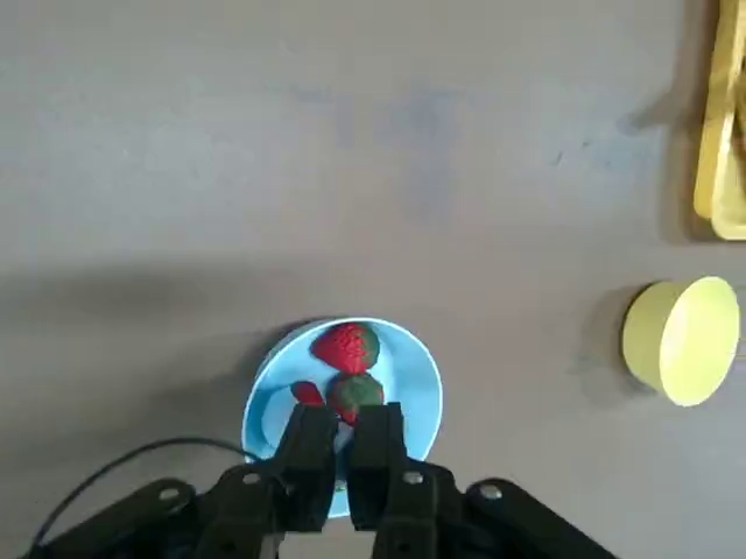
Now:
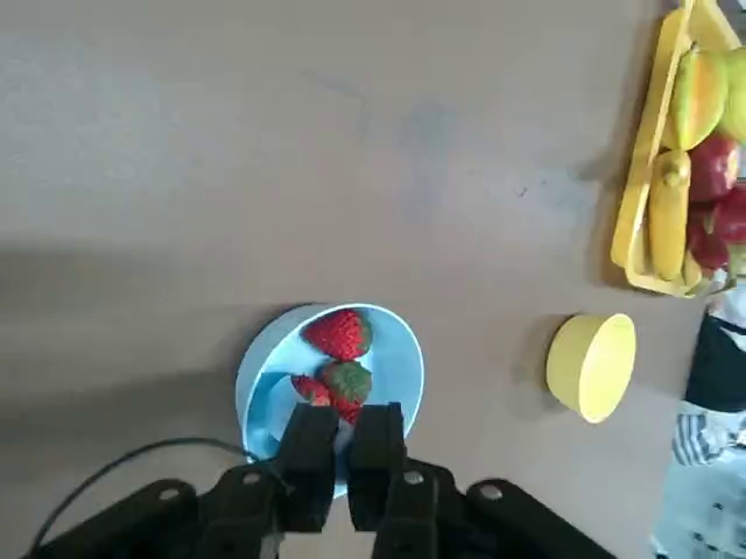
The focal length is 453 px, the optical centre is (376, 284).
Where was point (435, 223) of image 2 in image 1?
[448, 213]
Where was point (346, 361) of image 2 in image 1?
[353, 375]
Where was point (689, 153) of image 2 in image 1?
out of view
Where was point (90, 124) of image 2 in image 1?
[66, 189]
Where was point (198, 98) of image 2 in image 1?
[163, 142]
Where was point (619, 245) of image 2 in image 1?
[702, 193]
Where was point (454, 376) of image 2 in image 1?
[501, 371]
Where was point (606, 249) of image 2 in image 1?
[687, 201]
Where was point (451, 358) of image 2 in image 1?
[494, 352]
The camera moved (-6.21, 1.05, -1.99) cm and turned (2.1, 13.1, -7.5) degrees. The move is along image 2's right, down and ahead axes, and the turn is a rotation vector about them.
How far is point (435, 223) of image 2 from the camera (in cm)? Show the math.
Match in image 1: (448, 213)
Lens distortion: small
Corrected for the turn = (448, 213) rotated by (-2.1, -13.1, 7.5) degrees = (351, 234)
Parallax in x = 351 - 435 = -84 px
Pixels from centre = 351 - 376 = -25 px
Depth = (focal length * move right - pixels from centre * move ahead) / parallax = (453 * (-6.21) - (-25) * (-1.99)) / (-84) = (-2813.13 - 49.75) / (-84) = -2862.88 / (-84) = 34.1 cm
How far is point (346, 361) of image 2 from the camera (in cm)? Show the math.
Match in image 1: (353, 375)
Lens distortion: small
Corrected for the turn = (353, 375) rotated by (-2.1, -13.1, 7.5) degrees = (232, 386)
Parallax in x = 232 - 346 = -114 px
Pixels from centre = 232 - 376 = -144 px
Depth = (focal length * move right - pixels from centre * move ahead) / parallax = (453 * (-6.21) - (-144) * (-1.99)) / (-114) = (-2813.13 - 286.56) / (-114) = -3099.69 / (-114) = 27.2 cm
